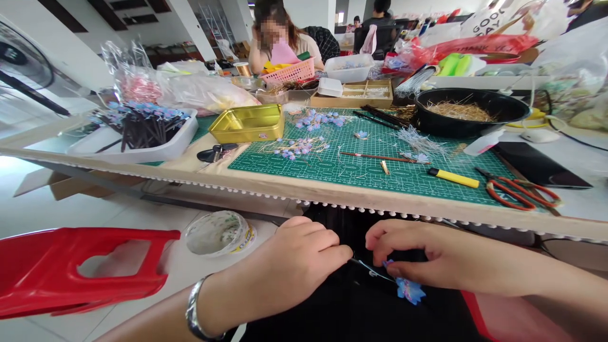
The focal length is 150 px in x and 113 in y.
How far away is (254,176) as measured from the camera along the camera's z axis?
33.2 cm

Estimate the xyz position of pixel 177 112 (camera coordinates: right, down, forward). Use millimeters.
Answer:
(-379, -225, 429)

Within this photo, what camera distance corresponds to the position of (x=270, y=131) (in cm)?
40.8

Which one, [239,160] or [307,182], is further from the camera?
[239,160]

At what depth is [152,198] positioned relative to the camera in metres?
1.131

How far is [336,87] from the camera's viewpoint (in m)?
0.528

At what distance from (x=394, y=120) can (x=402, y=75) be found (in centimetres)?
43.7

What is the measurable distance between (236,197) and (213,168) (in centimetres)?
98.1

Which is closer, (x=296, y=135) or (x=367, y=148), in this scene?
(x=367, y=148)

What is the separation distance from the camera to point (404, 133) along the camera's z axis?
0.410 m

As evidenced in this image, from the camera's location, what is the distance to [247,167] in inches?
14.14

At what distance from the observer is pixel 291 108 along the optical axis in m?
0.592

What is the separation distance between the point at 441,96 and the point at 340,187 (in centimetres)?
52.1

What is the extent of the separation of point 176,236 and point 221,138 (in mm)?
1133

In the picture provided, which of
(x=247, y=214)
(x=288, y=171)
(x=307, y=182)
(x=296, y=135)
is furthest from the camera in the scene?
(x=247, y=214)

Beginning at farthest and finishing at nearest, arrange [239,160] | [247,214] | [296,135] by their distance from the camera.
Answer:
[247,214] > [296,135] > [239,160]

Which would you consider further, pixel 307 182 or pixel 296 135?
pixel 296 135

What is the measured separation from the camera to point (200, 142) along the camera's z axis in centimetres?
45.8

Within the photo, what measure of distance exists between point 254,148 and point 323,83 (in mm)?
428

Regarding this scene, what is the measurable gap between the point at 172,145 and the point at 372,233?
1.655 feet

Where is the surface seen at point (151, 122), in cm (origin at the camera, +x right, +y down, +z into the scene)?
(-41.4, -17.2, 39.4)

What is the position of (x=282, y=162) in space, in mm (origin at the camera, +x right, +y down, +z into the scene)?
(-64, -31, 366)

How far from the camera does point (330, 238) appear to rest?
0.165 meters
